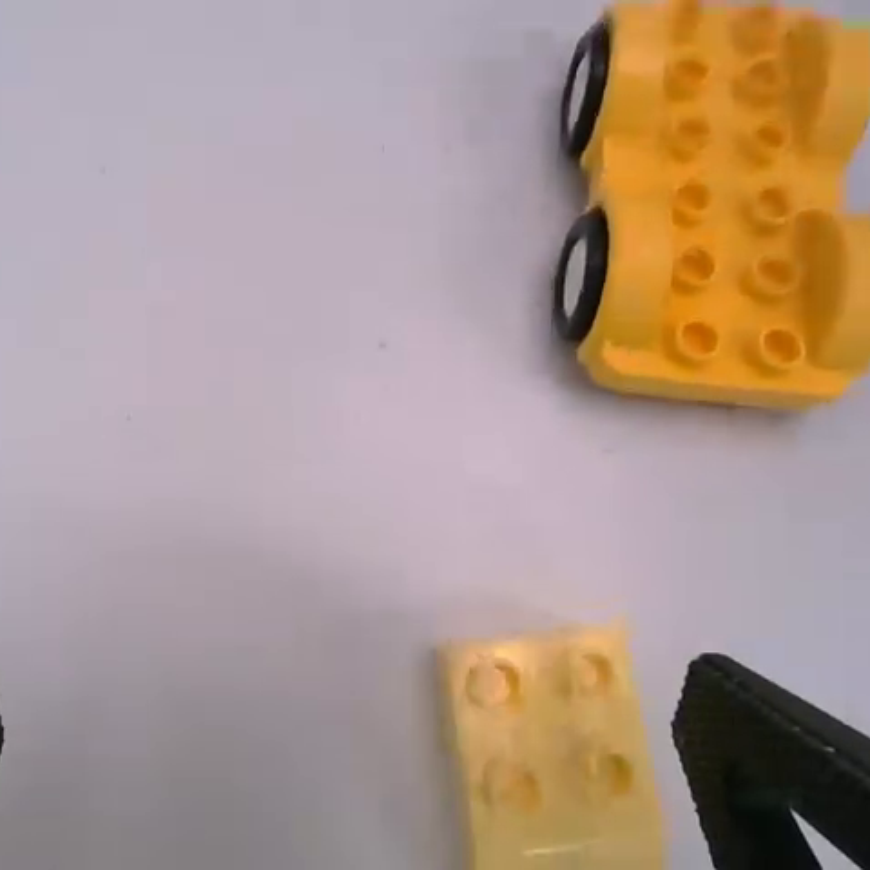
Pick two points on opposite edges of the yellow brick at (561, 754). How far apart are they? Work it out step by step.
True size: about 3.2 cm
Endpoints: (455, 766), (647, 745)
Apparent size = sqrt((647 - 455)^2 + (766 - 745)^2) = 193 px
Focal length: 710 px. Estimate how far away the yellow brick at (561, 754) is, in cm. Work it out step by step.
Depth = focal length * true size / apparent size = 710 * 3.2 / 193 = 11.8 cm
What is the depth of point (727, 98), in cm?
15.1
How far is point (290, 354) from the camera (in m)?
0.16
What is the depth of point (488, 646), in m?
0.12
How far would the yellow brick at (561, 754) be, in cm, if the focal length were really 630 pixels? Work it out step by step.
Depth = focal length * true size / apparent size = 630 * 3.2 / 193 = 10.4 cm
